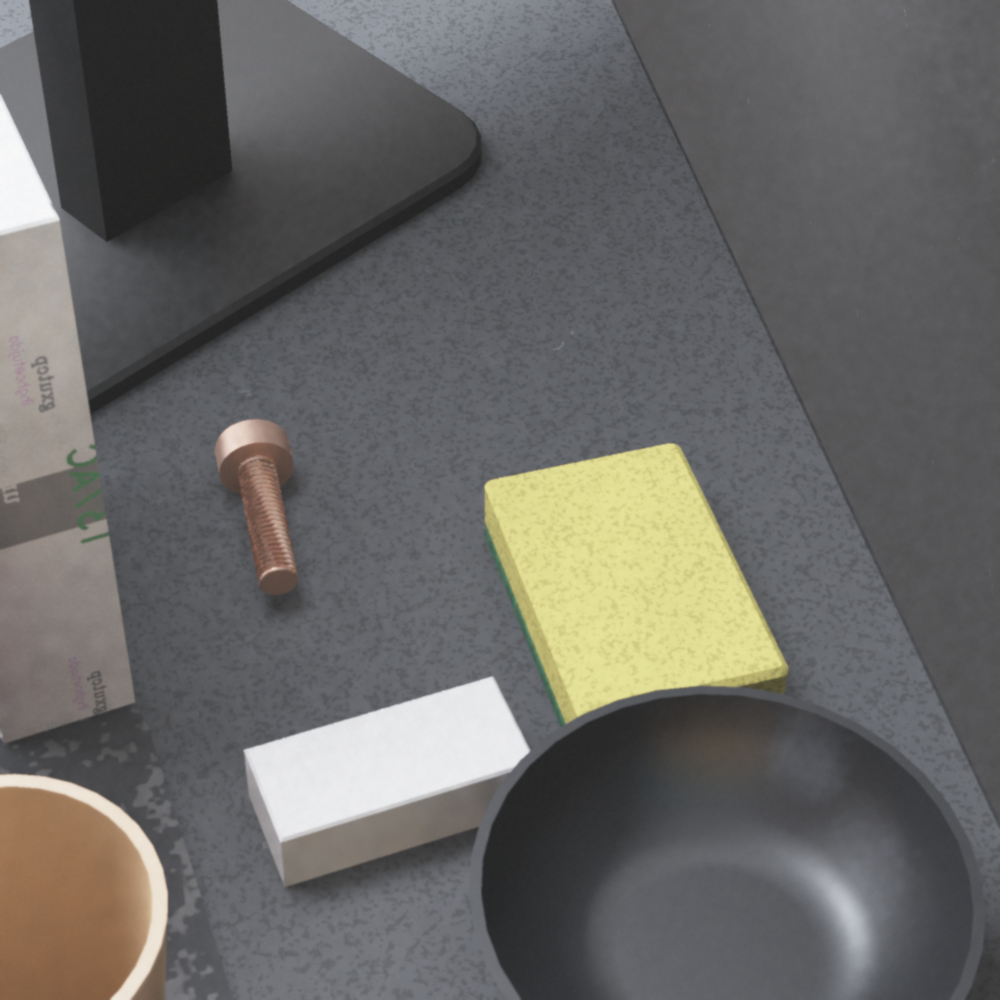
the box seen at (x=382, y=779) end-to-end length - 3 in
